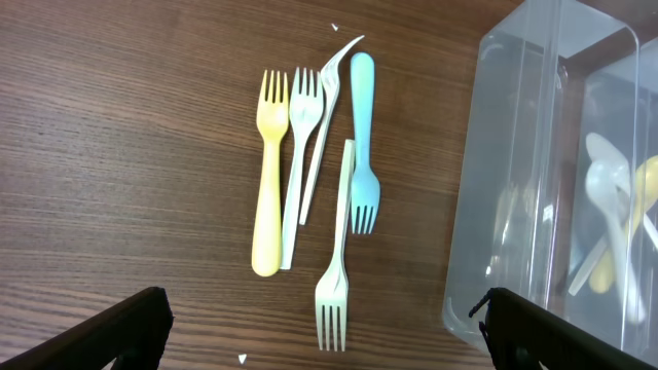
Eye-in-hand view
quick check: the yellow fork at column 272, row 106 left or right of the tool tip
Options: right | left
left
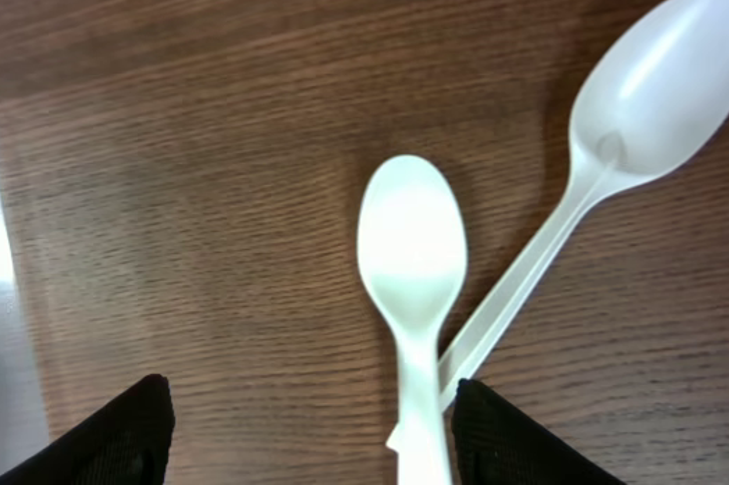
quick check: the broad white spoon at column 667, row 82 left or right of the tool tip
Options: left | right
right
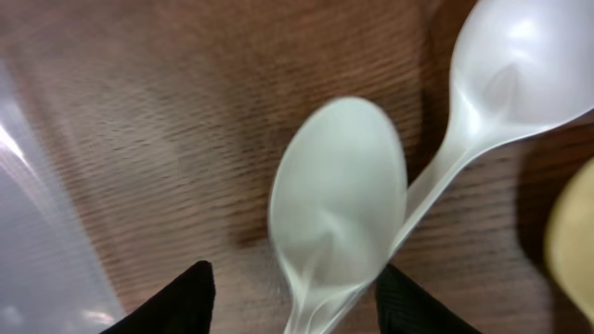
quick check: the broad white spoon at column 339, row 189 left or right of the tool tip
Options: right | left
right
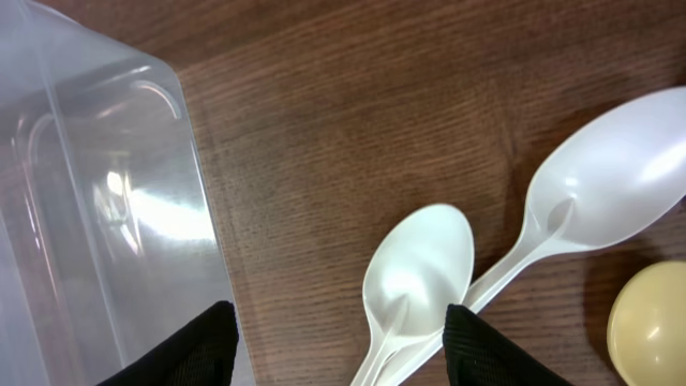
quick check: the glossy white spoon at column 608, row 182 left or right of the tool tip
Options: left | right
right
